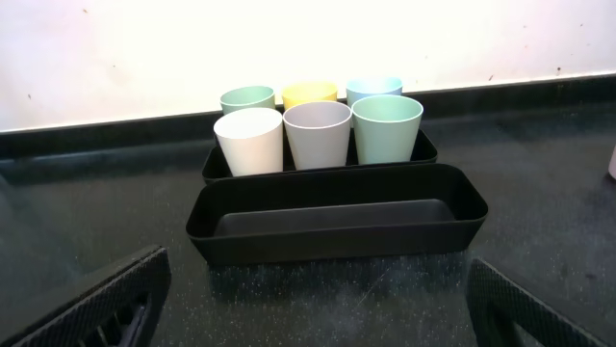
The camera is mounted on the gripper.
what is distance between the surface at [56, 106] and the surface at [137, 177]
Reply in plain English. Answer: The distance from the surface at [56, 106] to the surface at [137, 177] is 24.0 centimetres.
what is distance between the surface at [43, 35] and the surface at [487, 19]
Reply in plain English. Answer: The distance from the surface at [43, 35] to the surface at [487, 19] is 68.3 centimetres.
what is distance between the surface at [182, 120] and the surface at [549, 146]
Reply in plain English. Answer: The distance from the surface at [182, 120] to the surface at [549, 146] is 55.4 centimetres.
